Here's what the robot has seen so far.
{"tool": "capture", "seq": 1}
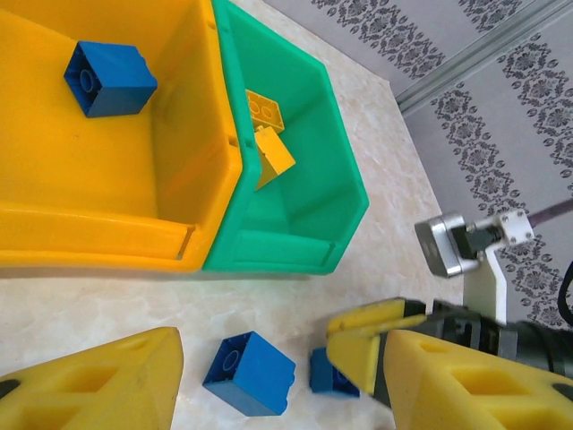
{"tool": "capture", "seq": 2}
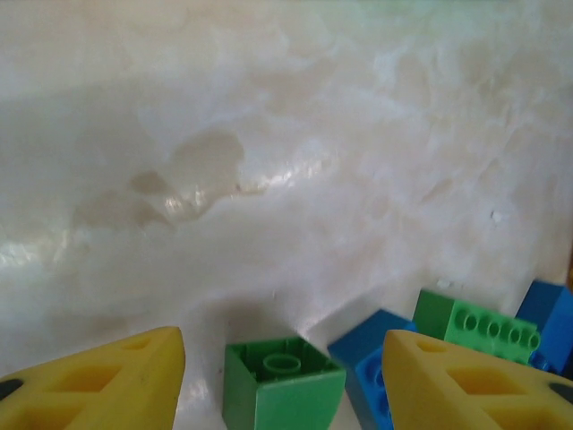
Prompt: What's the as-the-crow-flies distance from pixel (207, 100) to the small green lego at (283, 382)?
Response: 0.095 m

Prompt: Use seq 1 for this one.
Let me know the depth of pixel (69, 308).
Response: 0.176 m

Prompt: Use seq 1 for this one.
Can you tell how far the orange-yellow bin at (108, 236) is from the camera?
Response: 0.162 m

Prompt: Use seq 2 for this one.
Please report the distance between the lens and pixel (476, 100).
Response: 0.177 m

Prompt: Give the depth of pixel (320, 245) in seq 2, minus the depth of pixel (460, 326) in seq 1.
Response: -0.053 m

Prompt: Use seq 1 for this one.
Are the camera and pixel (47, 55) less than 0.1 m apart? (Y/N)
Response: N

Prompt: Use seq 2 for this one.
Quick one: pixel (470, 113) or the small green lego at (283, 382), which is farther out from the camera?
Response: pixel (470, 113)

